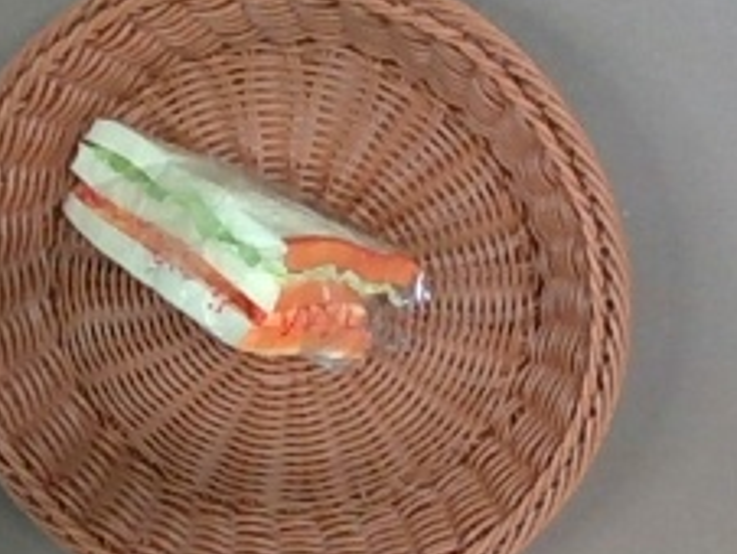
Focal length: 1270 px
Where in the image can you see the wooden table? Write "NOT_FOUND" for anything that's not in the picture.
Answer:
NOT_FOUND
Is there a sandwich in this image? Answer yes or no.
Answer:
Yes
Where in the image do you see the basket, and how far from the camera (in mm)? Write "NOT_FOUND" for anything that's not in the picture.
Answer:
(278, 487), 591 mm
